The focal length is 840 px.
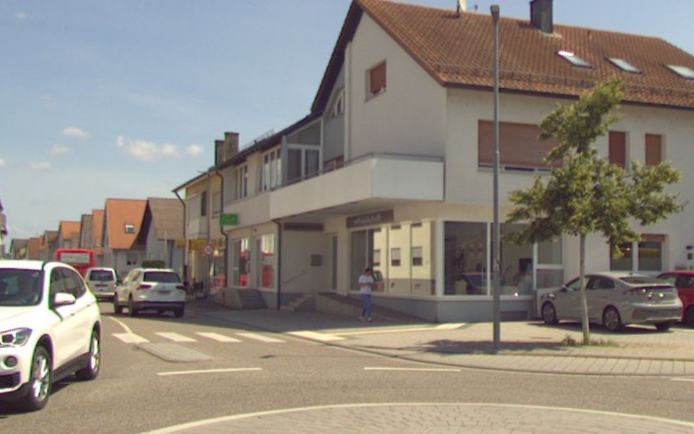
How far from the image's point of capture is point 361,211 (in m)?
28.3

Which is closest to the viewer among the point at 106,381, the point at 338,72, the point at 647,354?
the point at 106,381

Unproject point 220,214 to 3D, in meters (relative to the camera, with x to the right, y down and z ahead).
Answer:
(-6.23, -0.11, 42.16)

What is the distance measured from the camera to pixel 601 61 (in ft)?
96.1

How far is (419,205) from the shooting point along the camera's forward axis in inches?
1006

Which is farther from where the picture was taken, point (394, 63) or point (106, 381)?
point (394, 63)

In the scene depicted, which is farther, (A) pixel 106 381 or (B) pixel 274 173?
(B) pixel 274 173

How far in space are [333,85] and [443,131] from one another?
1005cm

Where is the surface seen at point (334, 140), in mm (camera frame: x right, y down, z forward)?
(-479, -2948, 33393)

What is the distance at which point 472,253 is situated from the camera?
105ft

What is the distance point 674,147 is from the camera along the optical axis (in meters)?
26.8

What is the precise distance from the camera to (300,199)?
2956cm

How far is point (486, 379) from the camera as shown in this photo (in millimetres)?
11801

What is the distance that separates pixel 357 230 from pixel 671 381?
64.4 ft

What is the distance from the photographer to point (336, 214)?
29803 millimetres

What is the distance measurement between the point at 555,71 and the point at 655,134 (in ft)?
12.3

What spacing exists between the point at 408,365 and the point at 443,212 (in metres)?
11.1

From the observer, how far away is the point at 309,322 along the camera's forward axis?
27.0 meters

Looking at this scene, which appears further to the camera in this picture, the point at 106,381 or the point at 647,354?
the point at 647,354

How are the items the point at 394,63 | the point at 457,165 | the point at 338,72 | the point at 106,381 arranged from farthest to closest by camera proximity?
the point at 338,72
the point at 394,63
the point at 457,165
the point at 106,381

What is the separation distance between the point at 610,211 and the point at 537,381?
5639 millimetres

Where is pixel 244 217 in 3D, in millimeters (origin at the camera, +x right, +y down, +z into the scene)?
(-4503, -8, 37725)

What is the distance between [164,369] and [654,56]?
995 inches
